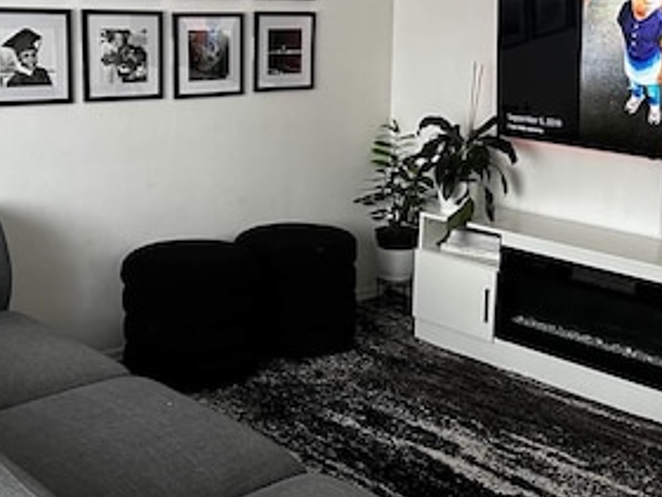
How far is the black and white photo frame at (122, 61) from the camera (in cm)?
409.0
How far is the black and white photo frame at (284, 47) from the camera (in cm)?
462.9
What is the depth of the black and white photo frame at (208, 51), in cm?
435.2
